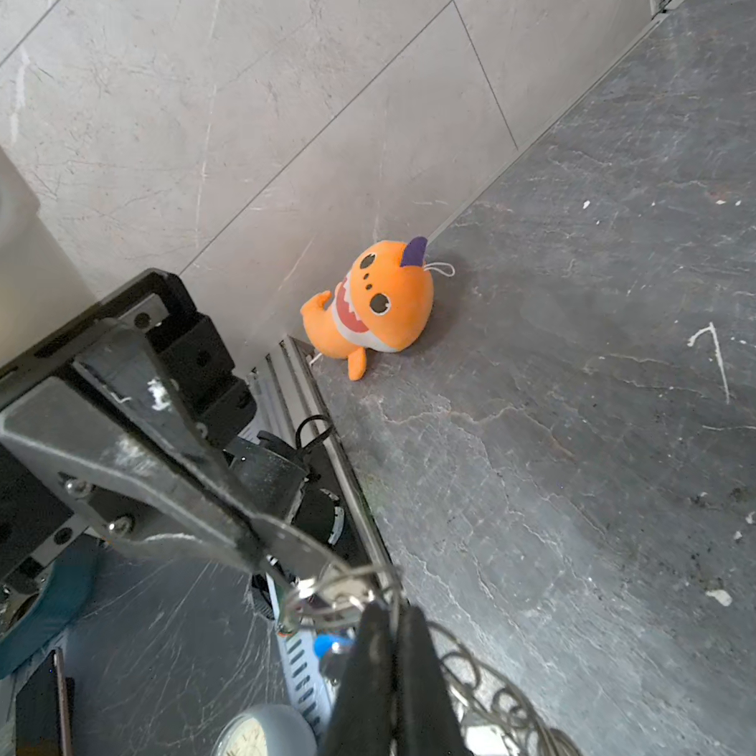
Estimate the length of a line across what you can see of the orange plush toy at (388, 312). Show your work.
Actual size ≈ 10.4 cm
Edge pixels: (350, 269), (413, 341)
Size in the image = √((413 - 350)² + (341 - 269)²) = 96 px
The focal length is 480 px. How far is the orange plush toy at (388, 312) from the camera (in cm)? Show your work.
Depth = focal length · actual size / size in the image = 480 · 10.4 / 96 = 52.0 cm
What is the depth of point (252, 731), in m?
0.374
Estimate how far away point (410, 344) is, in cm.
55.6
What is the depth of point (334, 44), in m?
0.581
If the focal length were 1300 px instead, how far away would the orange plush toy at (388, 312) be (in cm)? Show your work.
Depth = focal length · actual size / size in the image = 1300 · 10.4 / 96 = 140.8 cm
